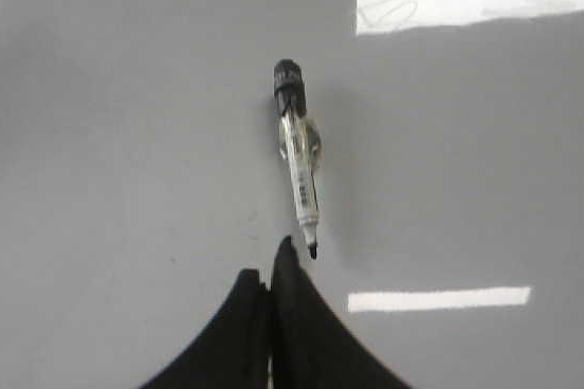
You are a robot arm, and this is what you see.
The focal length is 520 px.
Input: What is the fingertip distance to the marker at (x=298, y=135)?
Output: 25.0 cm.
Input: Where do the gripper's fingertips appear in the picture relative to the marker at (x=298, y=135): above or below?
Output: Below.
